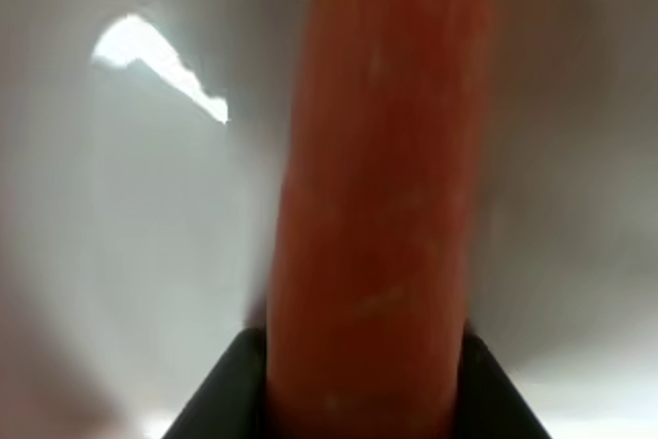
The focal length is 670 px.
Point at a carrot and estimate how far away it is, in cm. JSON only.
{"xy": [367, 271], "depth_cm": 7.1}
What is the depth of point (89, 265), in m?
0.087
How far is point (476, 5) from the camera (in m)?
0.068
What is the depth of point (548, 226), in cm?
8.4
